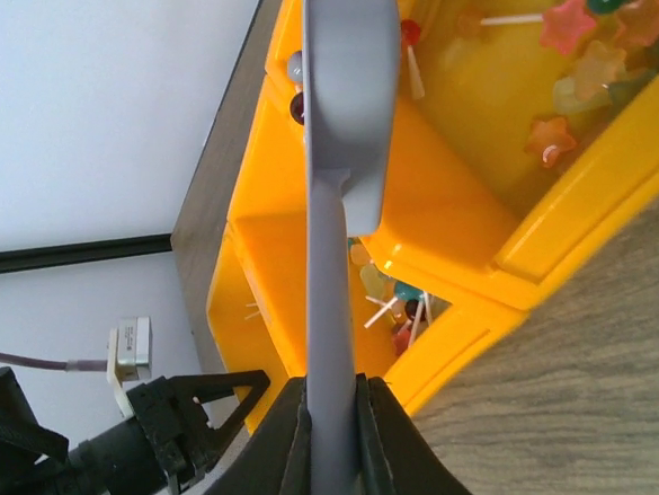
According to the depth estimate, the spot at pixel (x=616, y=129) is 133 millimetres from the camera.
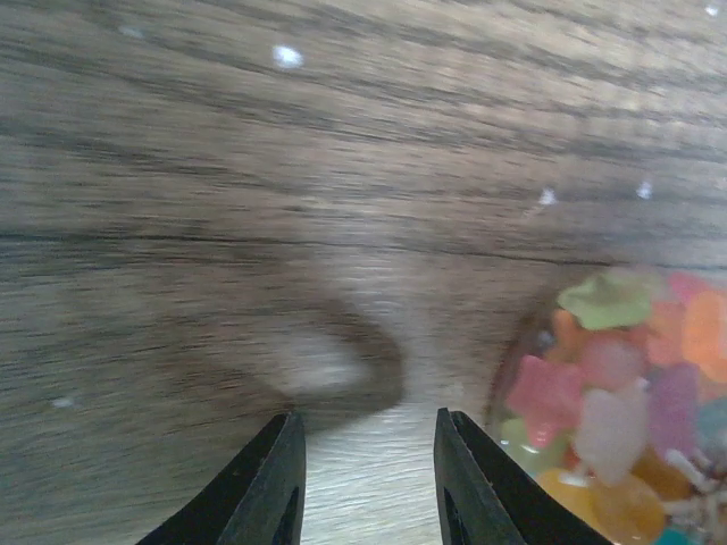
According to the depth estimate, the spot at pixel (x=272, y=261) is 87 millimetres from the camera.
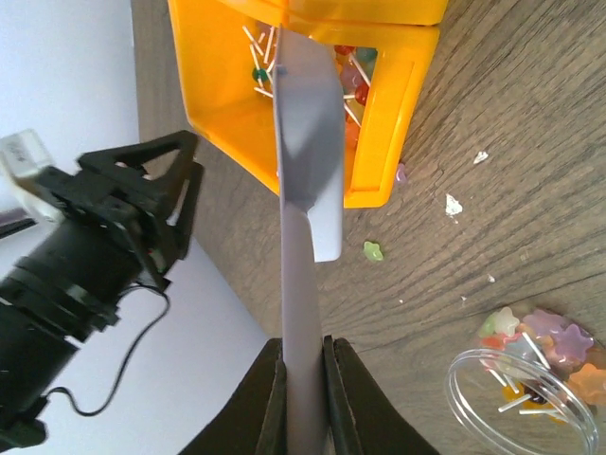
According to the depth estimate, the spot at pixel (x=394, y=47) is 184 millimetres from the camera.
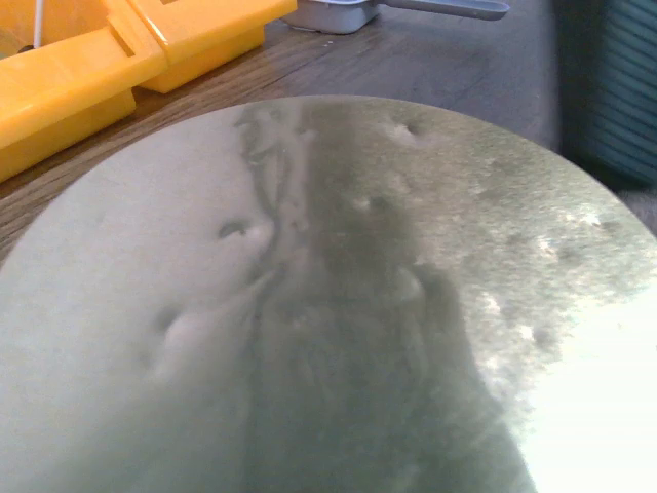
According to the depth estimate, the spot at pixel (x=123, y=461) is 51 millimetres from the camera.
